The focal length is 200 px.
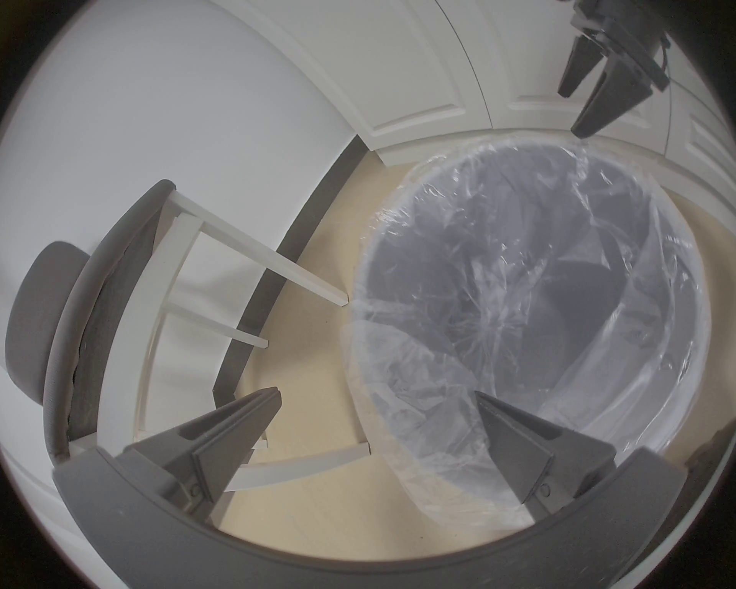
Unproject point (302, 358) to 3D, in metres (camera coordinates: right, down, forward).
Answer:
(-0.178, 0.173, 0.512)

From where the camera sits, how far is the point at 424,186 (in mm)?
146

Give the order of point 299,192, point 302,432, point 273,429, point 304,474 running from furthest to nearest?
point 299,192
point 273,429
point 302,432
point 304,474

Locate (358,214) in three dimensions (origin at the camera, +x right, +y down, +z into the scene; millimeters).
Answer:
(-31, -264, 624)

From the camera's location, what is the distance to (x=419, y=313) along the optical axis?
0.534 ft

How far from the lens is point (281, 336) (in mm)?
612

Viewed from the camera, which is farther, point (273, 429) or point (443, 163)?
point (273, 429)

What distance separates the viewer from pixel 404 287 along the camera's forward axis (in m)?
0.162

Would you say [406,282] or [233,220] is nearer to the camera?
[406,282]

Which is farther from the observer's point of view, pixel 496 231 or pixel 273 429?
pixel 273 429

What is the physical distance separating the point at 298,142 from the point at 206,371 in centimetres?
91.2

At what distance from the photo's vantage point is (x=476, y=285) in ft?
0.688

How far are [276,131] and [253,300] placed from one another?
60.7 cm

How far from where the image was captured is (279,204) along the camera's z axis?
63.2 cm

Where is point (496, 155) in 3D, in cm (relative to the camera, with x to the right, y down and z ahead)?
(10.4, -11.2, 12.1)

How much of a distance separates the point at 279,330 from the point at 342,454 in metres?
0.472

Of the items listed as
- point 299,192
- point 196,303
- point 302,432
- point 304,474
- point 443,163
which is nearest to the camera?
point 443,163

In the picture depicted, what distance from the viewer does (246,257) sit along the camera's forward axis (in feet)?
1.993

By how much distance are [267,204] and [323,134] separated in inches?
14.48

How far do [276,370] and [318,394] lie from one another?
0.209 meters

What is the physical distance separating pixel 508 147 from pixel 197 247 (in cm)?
74.0

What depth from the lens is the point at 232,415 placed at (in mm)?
59

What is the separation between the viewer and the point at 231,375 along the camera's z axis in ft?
2.138
